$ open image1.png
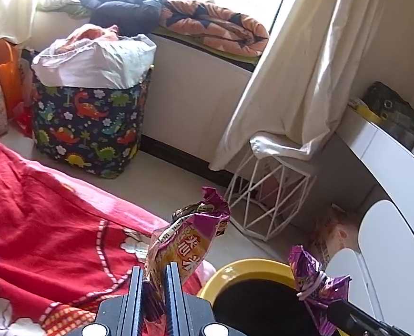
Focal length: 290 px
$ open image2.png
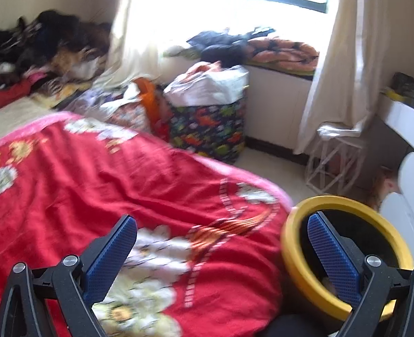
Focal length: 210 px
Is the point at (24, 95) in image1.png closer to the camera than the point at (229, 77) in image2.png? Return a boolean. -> false
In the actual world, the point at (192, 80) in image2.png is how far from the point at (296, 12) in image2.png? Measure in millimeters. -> about 1464 mm
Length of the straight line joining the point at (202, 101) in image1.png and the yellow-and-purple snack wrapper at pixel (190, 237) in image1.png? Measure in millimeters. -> about 1379 mm
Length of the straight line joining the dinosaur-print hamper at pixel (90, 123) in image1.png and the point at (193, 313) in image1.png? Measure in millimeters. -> about 1129 mm
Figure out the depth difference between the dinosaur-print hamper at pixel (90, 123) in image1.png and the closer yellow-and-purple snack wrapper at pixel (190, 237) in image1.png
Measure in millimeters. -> about 958 mm
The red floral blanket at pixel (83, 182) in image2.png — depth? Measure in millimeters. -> about 339 mm
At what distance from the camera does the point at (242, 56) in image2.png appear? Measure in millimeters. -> about 1325 mm
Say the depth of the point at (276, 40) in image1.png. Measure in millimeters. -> about 1146 mm
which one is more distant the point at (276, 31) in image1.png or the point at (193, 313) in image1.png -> the point at (276, 31) in image1.png
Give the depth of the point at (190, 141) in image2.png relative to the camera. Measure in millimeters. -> about 1328 mm
